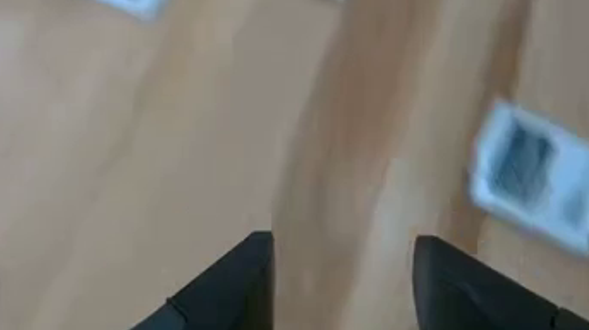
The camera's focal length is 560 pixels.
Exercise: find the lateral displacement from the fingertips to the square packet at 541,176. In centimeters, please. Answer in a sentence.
The side offset from the fingertips to the square packet at 541,176 works out to 9.5 centimeters right.

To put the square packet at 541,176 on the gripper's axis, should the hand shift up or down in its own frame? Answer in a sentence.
In the gripper frame, the vertical direction toward the square packet at 541,176 is down.

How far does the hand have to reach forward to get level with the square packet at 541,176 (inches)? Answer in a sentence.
The square packet at 541,176 lies ahead of the gripper tips, along the gripper axis, by 5.3 inches.

